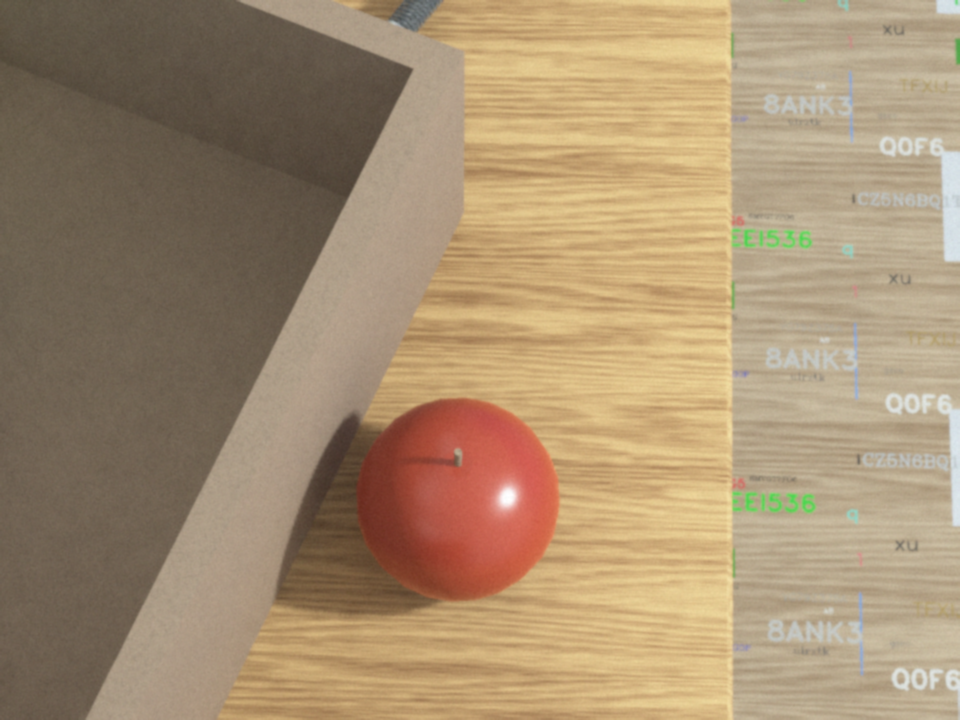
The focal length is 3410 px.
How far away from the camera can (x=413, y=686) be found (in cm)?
117.0

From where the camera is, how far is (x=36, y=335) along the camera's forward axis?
122.0 cm

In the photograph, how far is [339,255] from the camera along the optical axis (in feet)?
3.623

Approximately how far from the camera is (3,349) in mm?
1218

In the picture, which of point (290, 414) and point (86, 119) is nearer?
point (290, 414)

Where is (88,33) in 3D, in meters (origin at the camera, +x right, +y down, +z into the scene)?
(-0.139, -0.116, 1.213)

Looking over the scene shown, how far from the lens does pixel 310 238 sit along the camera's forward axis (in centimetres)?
123.7

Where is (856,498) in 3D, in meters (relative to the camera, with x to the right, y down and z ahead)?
(0.235, 0.086, 2.130)

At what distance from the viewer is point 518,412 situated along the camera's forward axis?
3.978ft

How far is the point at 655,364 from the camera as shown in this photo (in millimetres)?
1221

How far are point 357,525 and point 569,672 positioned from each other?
0.091 metres

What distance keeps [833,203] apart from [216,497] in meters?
1.195

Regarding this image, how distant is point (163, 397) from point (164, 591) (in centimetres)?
16.6

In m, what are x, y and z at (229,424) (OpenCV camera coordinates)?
(-0.089, 0.023, 1.207)

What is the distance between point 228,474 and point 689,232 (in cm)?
24.4

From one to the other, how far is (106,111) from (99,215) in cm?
4.3

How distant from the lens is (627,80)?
1268 mm

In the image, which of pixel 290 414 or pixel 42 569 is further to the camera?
pixel 42 569

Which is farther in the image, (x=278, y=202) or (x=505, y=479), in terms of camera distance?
(x=278, y=202)

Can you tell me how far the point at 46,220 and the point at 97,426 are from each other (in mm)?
84

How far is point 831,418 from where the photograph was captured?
7.059 ft
